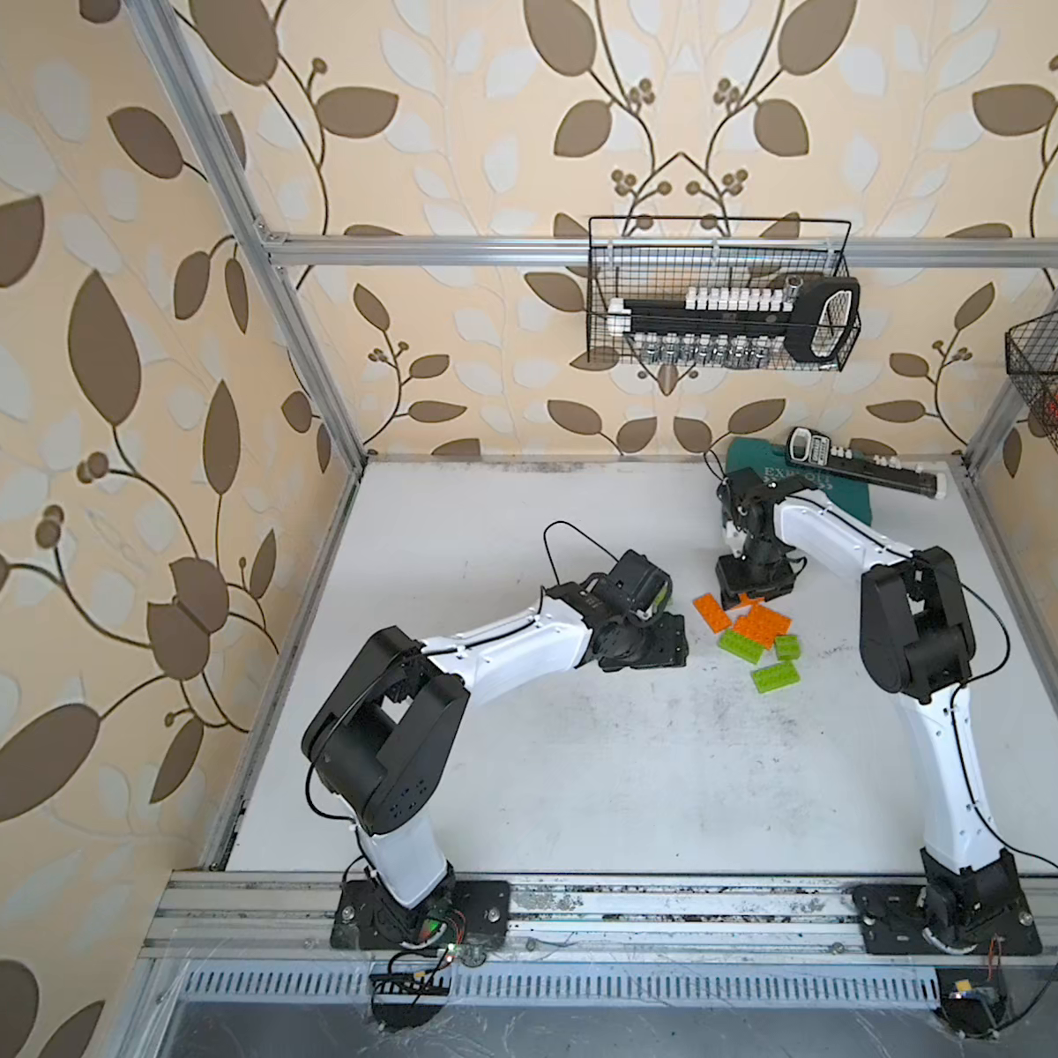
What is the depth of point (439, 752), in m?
0.481
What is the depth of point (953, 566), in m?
0.626
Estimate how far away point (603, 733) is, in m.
0.903
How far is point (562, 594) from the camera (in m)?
0.667
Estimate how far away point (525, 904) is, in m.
0.768
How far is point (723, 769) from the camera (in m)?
0.871
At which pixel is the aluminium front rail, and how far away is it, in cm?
(759, 920), 76.6 cm
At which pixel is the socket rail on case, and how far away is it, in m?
(805, 446), 1.160 m
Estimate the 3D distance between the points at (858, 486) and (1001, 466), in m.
0.301
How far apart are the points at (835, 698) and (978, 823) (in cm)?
29.5
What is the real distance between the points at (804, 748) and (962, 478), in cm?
65.3
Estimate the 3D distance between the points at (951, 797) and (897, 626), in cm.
19.0
